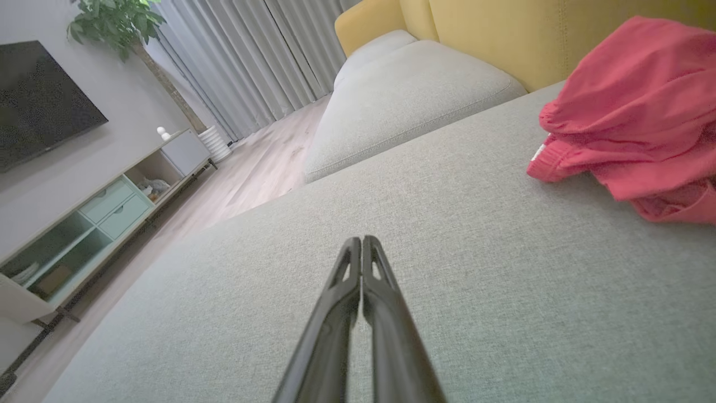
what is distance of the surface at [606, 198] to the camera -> 208 mm
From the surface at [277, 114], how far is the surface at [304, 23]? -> 1120 mm
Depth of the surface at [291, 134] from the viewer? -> 2684 mm
